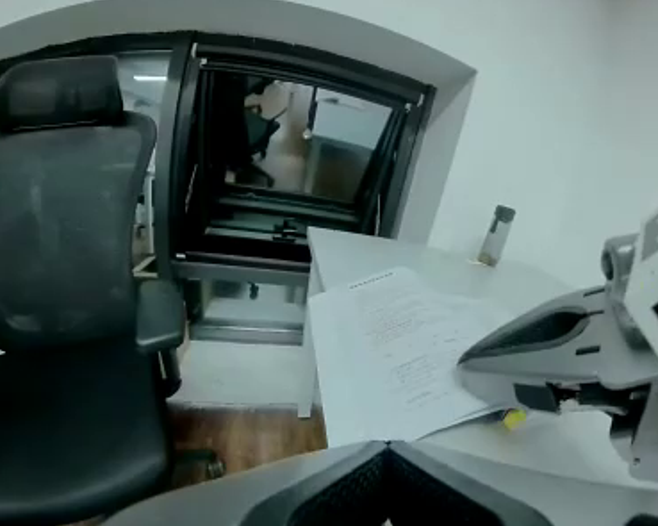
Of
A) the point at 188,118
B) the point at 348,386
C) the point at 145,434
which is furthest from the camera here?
the point at 188,118

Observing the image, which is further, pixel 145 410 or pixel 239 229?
pixel 239 229

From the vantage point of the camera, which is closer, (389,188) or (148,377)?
(148,377)

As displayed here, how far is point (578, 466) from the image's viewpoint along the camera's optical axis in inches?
4.67

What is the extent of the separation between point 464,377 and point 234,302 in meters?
1.48

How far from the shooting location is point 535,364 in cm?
10.7

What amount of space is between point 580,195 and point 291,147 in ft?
4.95

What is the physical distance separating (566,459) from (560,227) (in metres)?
1.16

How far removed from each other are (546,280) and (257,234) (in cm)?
130.9

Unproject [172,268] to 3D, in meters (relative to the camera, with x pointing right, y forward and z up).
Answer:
(-0.649, 1.087, -0.005)

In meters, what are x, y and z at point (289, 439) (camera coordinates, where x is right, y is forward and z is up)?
(-0.168, 0.864, -0.634)

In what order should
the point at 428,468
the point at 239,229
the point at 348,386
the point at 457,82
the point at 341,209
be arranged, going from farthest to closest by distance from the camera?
the point at 341,209, the point at 239,229, the point at 457,82, the point at 348,386, the point at 428,468

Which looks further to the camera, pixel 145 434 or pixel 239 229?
pixel 239 229

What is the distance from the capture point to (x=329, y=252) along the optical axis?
0.58m

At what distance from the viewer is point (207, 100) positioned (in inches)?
41.26

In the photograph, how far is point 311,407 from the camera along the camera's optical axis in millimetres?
975

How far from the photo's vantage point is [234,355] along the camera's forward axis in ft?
3.95

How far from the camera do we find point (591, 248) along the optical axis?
75.0cm

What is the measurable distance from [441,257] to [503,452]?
0.66m

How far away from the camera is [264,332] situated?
1309 millimetres

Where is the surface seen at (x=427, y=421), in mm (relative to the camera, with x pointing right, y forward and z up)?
(68, 163, -114)

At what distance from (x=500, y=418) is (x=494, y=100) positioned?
0.97 metres

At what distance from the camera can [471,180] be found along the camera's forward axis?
836mm
